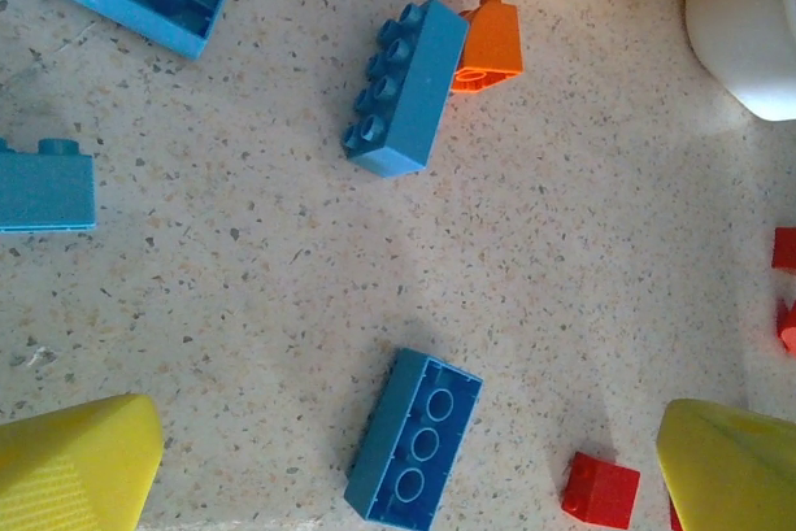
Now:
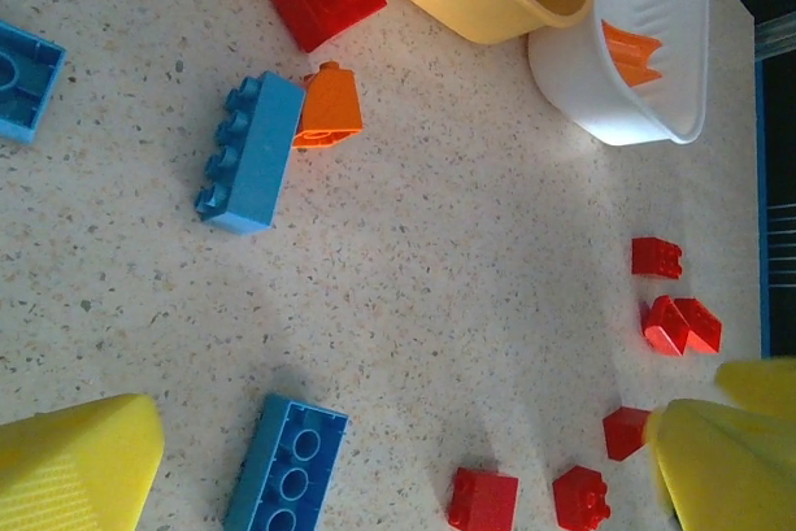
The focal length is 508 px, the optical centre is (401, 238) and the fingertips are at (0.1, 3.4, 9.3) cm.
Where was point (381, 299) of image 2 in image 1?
[515, 262]
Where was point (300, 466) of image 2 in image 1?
[432, 426]
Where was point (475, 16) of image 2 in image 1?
out of view
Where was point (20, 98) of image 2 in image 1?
[189, 10]
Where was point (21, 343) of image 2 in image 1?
[175, 265]
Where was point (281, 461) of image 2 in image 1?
[413, 418]
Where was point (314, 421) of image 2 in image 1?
[448, 381]
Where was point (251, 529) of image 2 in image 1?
[382, 483]
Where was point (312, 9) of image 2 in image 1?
out of view
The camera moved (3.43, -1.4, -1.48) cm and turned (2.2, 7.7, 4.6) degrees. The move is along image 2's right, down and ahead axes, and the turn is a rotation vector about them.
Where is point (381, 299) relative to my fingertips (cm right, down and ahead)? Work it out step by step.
Same point in image 1: (515, 262)
Lens distortion: small
Corrected for the turn = (515, 262) rotated by (-2.2, -7.7, -4.6) degrees = (448, 275)
Shift in x = 448 − 381 = 67 px
Pixels from centre = 448 − 401 = 47 px
Depth = (focal length × move right − pixels from centre × move ahead) / shift = (508 × 3.43 − 47 × (-1.48)) / 67 = (1742.44 − (-69.56)) / 67 = 1812 / 67 = 27.0 cm
Right of the camera = (x − centre x) × depth / focal length = (381 − 401) × 27.0 / 508 = -1.1 cm
Down from the camera = (y − centre y) × depth / focal length = (299 − 238) × 27.0 / 508 = 3.2 cm
From the fingertips = (right, down, depth) − fingertips = (-1.1, 3.2, 27.0) − (0.1, 3.4, 9.3) = (-1.2, -0.2, 17.7) cm
Between the fingers? no
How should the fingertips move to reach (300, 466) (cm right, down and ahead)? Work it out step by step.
Same point in image 1: (432, 426)
Lens distortion: small
Corrected for the turn = (432, 426) rotated by (-2.2, -7.7, -4.6) degrees = (380, 448)
Shift in x = 380 − 300 = 80 px
Pixels from centre = 380 − 401 = -21 px
Depth = (focal length × move right − pixels from centre × move ahead) / shift = (508 × 3.43 − (-21) × (-1.48)) / 80 = (1742.44 − 31.08) / 80 = 1711.36 / 80 = 21.4 cm
Right of the camera = (x − centre x) × depth / focal length = (300 − 401) × 21.4 / 508 = -4.3 cm
Down from the camera = (y − centre y) × depth / focal length = (466 − 238) × 21.4 / 508 = 9.6 cm
From the fingertips = (right, down, depth) − fingertips = (-4.3, 9.6, 21.4) − (0.1, 3.4, 9.3) = (-4.4, 6.2, 12.1) cm
Between the fingers? no
